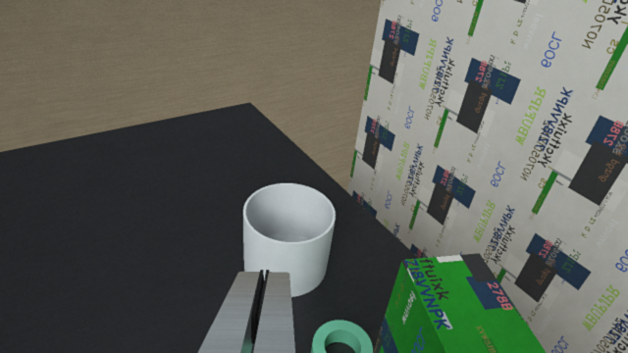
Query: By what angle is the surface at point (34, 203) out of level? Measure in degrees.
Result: 0
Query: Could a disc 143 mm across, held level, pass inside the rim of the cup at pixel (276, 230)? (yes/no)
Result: No
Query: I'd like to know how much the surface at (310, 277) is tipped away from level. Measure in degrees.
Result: 89
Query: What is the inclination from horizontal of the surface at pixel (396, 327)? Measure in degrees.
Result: 90
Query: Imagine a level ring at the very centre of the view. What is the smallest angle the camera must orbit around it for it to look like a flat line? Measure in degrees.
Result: 36
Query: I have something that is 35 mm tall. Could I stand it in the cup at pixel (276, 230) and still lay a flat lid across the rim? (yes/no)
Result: Yes
